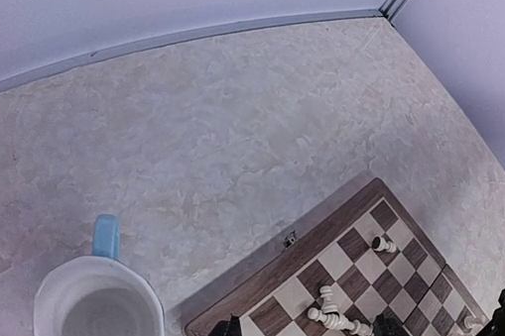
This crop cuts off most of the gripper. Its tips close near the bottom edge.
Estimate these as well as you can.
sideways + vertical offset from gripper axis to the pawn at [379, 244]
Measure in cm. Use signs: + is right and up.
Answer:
8.3, -15.4
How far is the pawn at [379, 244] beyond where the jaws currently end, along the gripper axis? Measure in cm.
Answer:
22.6
